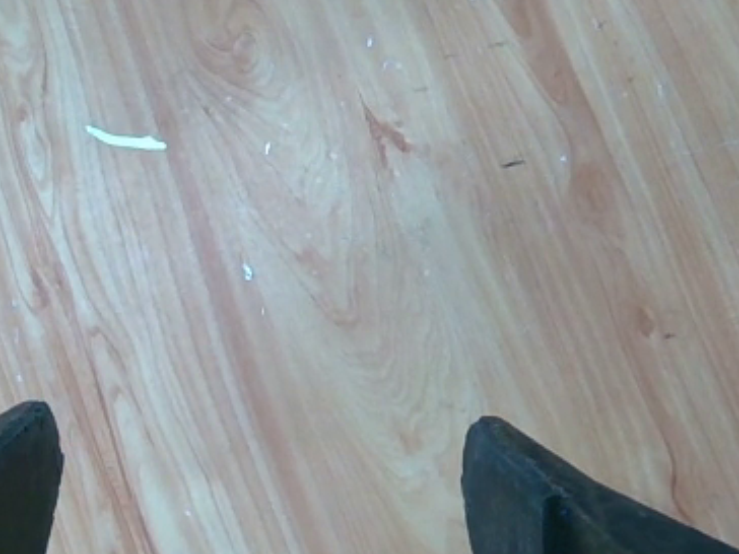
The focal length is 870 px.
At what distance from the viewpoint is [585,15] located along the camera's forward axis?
32.4cm

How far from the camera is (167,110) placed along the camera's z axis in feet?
1.09

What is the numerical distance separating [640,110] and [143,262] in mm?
188

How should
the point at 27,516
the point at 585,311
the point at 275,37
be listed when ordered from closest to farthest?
the point at 27,516 → the point at 585,311 → the point at 275,37

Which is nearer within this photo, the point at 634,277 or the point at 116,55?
the point at 634,277

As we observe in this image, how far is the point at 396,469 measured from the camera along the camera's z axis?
30.8 cm

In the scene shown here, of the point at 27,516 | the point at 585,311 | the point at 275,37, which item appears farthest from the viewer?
the point at 275,37

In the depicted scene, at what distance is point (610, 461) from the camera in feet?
0.99

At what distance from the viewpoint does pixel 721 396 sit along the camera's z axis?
0.993ft

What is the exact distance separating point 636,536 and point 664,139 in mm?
249

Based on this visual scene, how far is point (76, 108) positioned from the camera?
0.34 metres

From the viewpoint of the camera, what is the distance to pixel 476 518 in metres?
0.14

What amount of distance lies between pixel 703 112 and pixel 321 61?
136mm

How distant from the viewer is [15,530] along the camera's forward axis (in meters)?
0.12

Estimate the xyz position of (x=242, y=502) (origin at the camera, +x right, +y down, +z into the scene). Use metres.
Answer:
(-0.047, 0.082, 0.311)

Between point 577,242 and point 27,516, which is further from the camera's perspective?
point 577,242

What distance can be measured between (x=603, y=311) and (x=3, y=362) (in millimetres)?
224

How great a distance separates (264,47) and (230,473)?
16.0 centimetres

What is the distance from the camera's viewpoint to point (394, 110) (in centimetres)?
32.5

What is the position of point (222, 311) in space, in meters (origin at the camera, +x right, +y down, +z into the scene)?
(-0.055, 0.013, 0.320)

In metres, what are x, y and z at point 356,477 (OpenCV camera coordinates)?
(-0.005, 0.072, 0.309)

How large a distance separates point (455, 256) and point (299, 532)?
11.4cm
